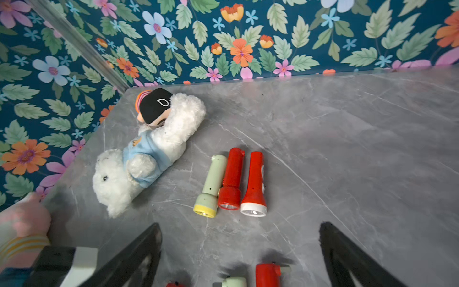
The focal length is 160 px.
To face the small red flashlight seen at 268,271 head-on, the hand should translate 45 mm right and 181 mm down.
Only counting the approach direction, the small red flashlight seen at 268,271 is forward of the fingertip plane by 70 mm.
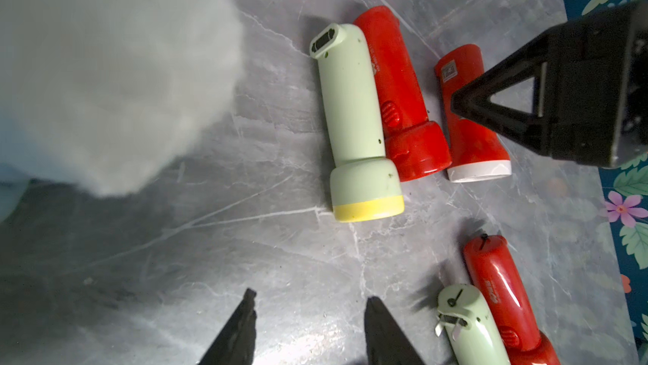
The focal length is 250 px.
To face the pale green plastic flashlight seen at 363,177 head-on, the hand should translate 29 mm right and 13 mm up.
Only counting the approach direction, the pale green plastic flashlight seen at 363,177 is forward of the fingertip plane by 70 mm.
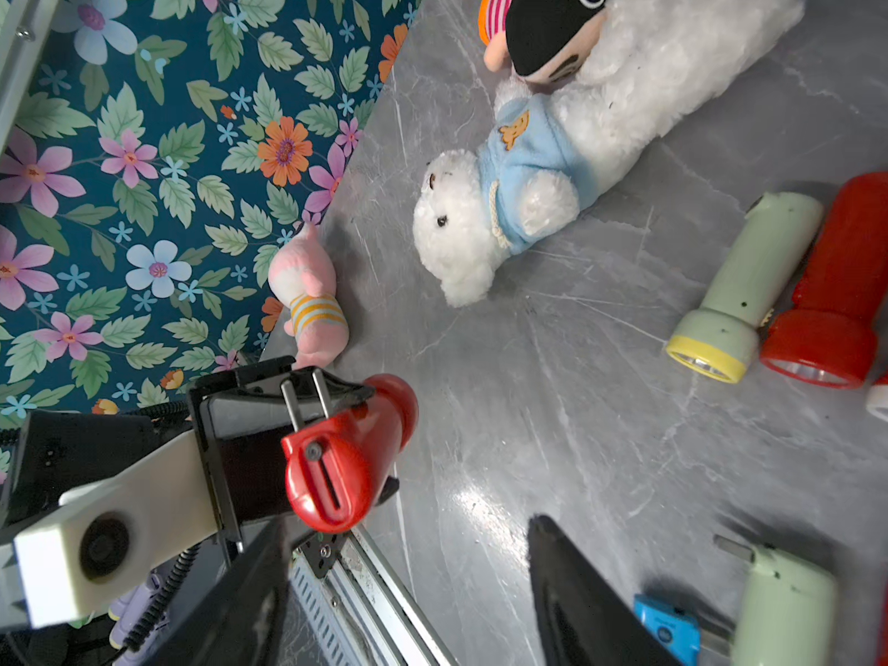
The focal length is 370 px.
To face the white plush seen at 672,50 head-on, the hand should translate 171 mm right and 127 mm up.
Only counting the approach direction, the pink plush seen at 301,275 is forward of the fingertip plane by 408 mm.
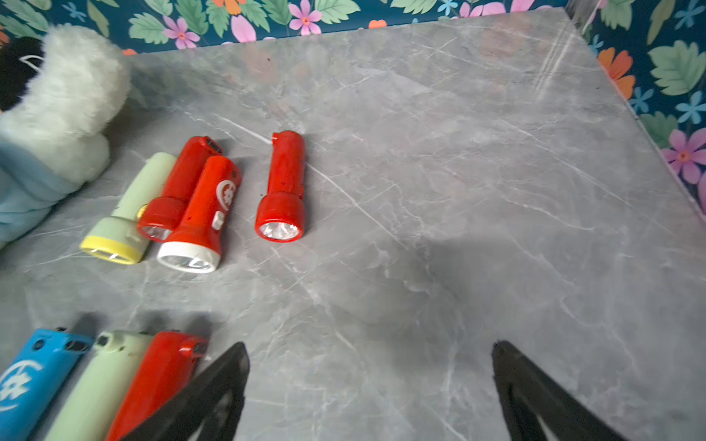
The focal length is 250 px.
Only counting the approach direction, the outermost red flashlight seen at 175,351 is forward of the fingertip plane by 64 mm.
